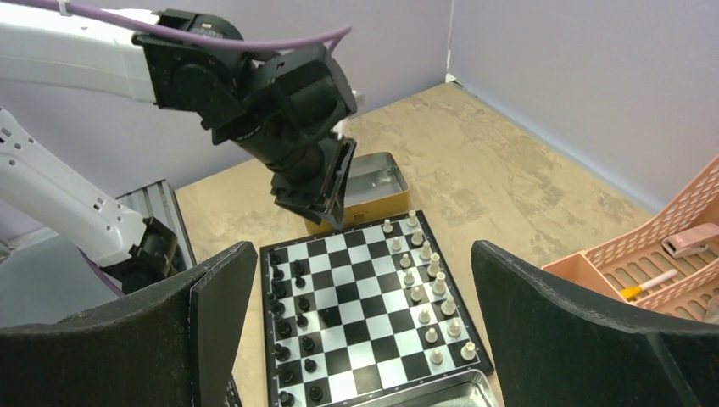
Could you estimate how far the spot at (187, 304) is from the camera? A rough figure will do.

9 cm

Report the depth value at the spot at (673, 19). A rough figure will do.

50 cm

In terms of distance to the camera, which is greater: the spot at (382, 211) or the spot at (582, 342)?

the spot at (382, 211)

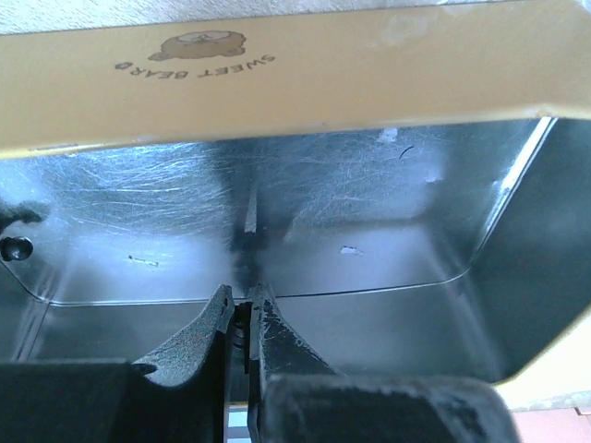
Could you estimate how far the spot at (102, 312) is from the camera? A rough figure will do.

17 cm

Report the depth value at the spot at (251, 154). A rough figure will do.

12 cm

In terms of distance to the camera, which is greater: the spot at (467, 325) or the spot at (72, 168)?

the spot at (467, 325)

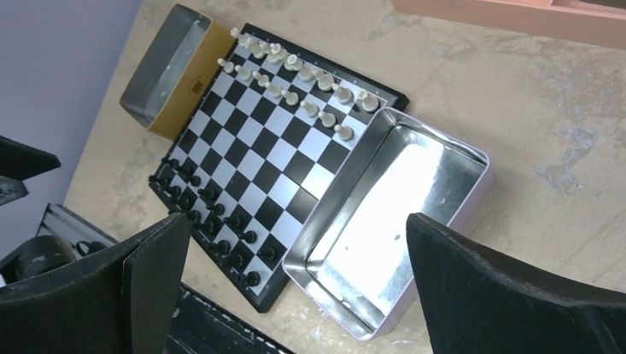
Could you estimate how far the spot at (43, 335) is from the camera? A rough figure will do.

6 cm

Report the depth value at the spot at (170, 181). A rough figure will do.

53 cm

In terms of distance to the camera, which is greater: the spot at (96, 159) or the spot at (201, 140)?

the spot at (96, 159)

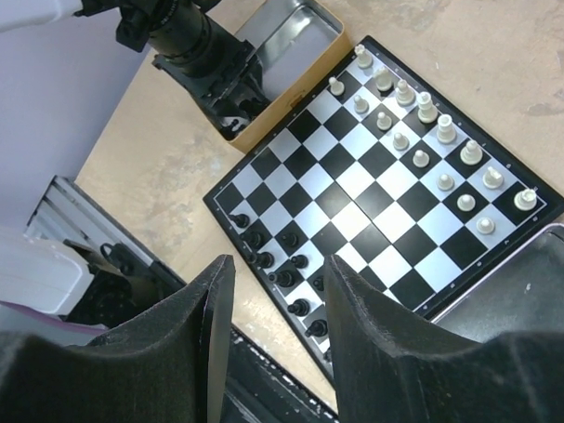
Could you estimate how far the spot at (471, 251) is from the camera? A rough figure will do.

38 cm

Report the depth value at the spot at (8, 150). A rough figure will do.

59 cm

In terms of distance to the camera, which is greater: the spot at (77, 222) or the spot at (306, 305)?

the spot at (77, 222)

